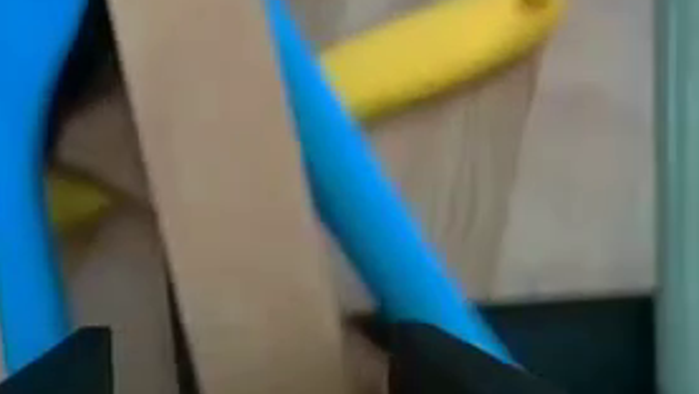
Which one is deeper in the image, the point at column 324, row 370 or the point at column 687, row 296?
The point at column 687, row 296
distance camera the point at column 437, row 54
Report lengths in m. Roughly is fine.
About 0.17 m
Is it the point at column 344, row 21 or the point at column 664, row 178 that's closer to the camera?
The point at column 664, row 178
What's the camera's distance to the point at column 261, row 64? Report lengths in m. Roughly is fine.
About 0.11 m
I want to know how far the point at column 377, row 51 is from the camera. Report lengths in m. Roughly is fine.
About 0.17 m
